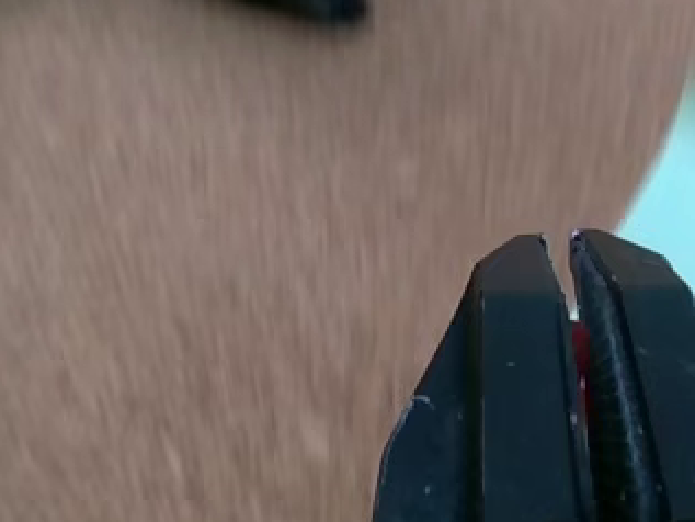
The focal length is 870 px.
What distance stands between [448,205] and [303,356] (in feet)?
0.111

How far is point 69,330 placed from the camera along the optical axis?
0.427 ft

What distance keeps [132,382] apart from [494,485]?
0.237 ft

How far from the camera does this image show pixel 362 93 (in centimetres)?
15.5

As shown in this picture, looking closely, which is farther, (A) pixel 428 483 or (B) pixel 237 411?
(B) pixel 237 411

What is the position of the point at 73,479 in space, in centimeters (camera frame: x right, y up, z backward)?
(-3.3, -2.7, -11.5)

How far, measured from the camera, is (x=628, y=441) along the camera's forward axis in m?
0.066

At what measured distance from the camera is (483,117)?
0.148 m

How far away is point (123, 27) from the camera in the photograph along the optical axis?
0.582 feet

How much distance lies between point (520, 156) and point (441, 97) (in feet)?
0.067

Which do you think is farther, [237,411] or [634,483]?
[237,411]

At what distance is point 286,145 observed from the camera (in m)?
0.149

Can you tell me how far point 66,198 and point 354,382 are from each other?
6.1cm

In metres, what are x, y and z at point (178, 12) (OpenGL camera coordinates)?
(-0.034, 0.051, -0.179)

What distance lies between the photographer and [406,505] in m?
0.065

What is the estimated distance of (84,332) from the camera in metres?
0.129

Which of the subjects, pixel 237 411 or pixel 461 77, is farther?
pixel 461 77
